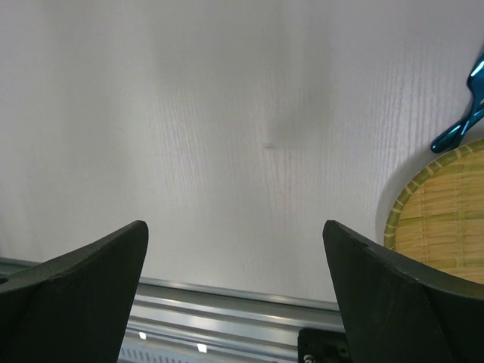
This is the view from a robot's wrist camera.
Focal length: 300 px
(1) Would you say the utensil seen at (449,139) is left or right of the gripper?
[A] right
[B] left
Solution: A
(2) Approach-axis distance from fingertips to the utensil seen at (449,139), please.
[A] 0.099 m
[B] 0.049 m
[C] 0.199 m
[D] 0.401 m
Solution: A
